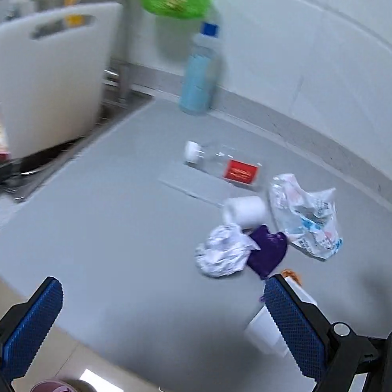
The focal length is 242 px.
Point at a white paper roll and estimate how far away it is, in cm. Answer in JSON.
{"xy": [244, 210], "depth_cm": 29.2}
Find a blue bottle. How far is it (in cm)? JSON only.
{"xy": [199, 73], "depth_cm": 43.0}
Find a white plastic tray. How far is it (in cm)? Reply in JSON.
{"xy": [264, 330], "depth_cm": 23.3}
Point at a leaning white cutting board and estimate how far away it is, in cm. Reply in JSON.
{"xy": [51, 81], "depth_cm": 30.1}
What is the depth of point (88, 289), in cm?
24.5
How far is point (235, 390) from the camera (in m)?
0.19
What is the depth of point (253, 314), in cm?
24.5
